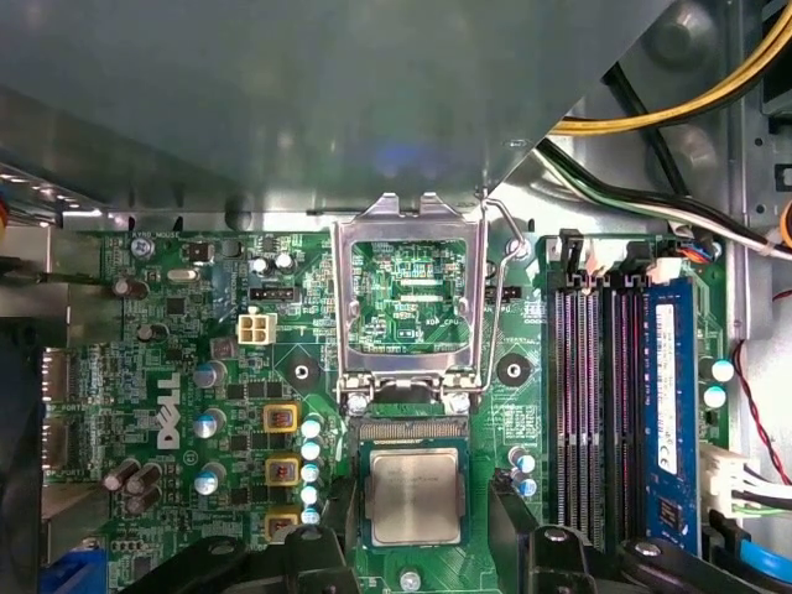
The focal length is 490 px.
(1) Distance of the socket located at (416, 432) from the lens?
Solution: 17.1 cm
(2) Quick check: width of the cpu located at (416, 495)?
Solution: 3.0 cm
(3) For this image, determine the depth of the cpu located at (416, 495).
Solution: 16.8 cm
